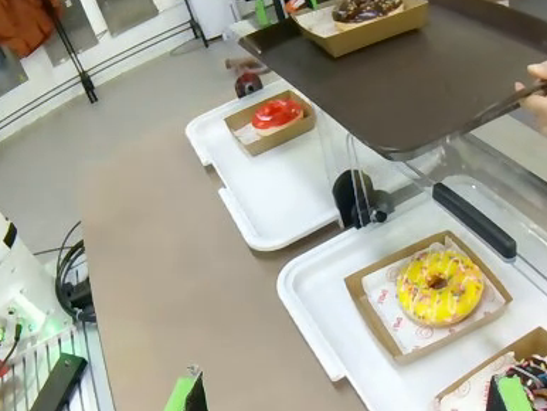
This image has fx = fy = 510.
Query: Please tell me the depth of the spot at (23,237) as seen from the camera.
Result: approximately 2.56 metres
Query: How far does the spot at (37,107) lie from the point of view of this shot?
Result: approximately 3.83 metres
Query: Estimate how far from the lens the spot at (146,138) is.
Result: approximately 1.08 metres
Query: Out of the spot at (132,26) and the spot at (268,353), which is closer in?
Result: the spot at (268,353)
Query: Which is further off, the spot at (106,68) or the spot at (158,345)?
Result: the spot at (106,68)
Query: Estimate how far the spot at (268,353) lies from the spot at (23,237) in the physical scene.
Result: approximately 2.40 metres
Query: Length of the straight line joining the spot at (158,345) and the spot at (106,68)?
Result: approximately 3.77 metres
